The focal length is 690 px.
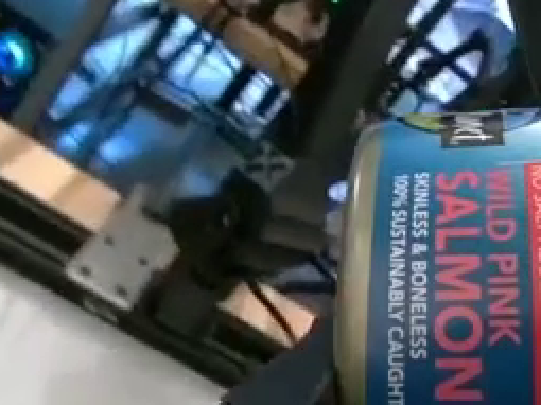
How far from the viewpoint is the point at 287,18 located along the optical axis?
74.50 inches

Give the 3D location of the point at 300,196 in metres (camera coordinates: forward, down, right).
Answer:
(0.499, -0.004, 0.023)

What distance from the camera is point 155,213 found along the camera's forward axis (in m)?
0.67

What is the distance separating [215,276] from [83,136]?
1.92m

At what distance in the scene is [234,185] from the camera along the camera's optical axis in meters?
0.51

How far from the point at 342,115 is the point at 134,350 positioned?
229 millimetres

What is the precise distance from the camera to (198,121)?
2.81 metres

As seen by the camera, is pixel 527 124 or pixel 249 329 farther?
pixel 249 329

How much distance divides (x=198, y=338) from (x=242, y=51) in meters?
1.24

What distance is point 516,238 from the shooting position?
3.24 inches

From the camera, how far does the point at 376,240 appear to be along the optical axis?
0.09 m

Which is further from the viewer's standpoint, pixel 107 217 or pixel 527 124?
pixel 107 217

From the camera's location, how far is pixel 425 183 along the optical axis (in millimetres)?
91

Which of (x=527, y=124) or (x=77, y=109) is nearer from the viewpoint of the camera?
(x=527, y=124)

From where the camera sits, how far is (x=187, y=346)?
549 mm

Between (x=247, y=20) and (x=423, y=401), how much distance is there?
1.72 metres

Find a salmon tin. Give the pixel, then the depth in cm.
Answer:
[518,350], 7.6 cm

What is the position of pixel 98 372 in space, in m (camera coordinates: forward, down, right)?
(0.496, 0.115, -0.112)
